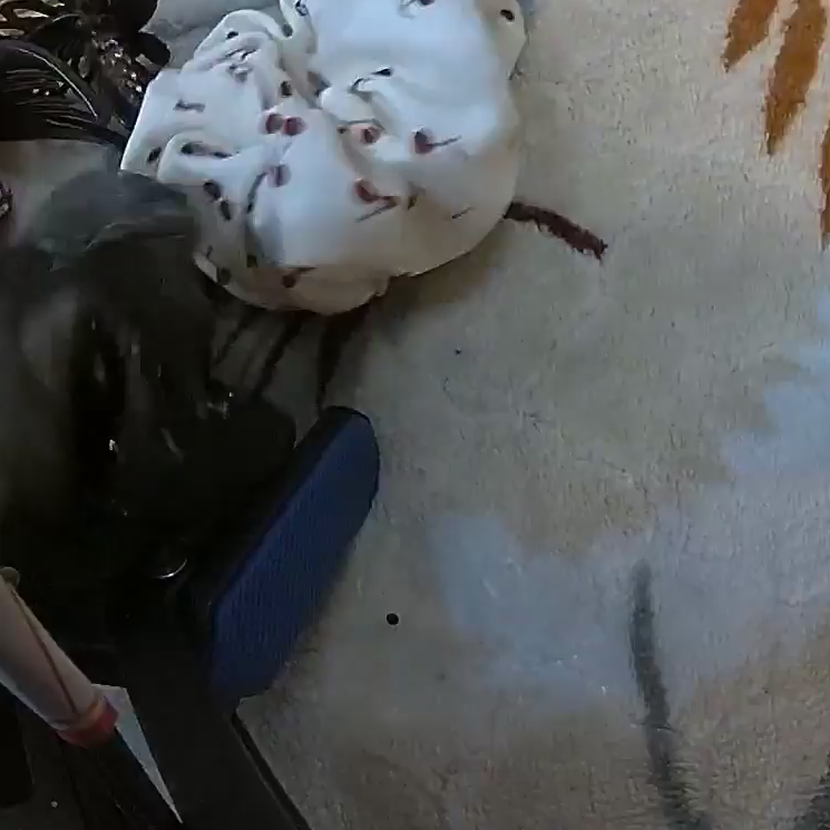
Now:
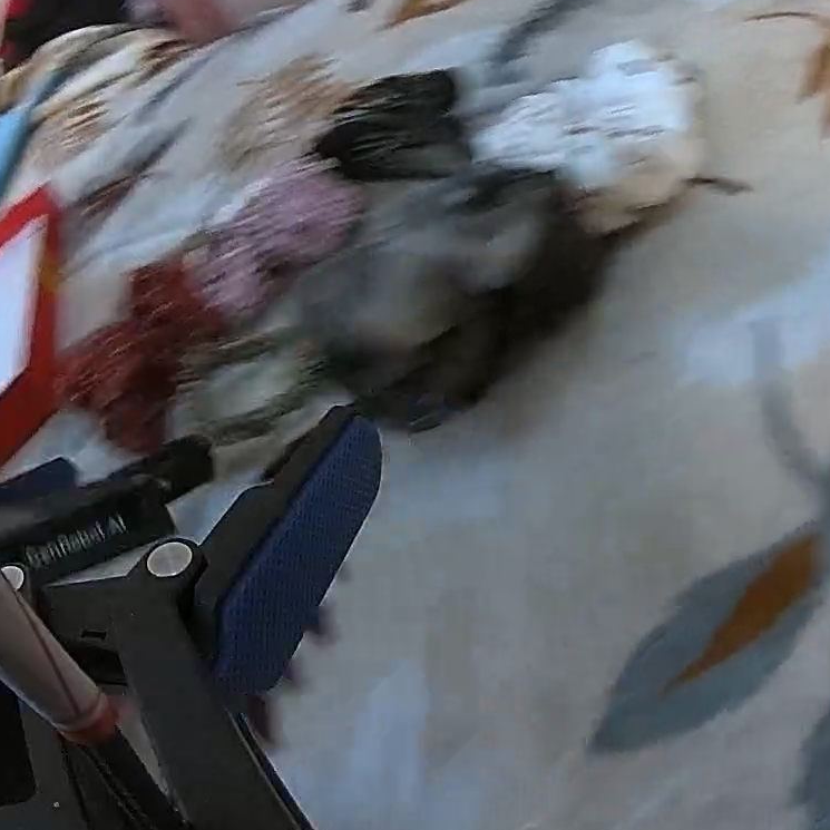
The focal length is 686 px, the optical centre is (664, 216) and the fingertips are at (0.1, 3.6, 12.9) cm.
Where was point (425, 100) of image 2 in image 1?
[86, 17]
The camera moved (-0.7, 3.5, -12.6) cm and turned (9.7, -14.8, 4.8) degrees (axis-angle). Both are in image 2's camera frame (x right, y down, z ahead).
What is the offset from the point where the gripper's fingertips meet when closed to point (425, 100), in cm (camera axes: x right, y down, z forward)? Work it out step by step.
In image 1: (86, 17)
Lens distortion: too large to triangulate
Estimated depth ≈ 29.2 cm
Right of the camera ≈ -10.7 cm
Down from the camera ≈ -5.2 cm
From the fingertips = (right, down, depth) - fingertips = (-10.7, -5.2, 29.2) - (0.1, 3.6, 12.9) = (-10.8, -8.8, 16.3) cm
Is that point where the fingertips would close? no
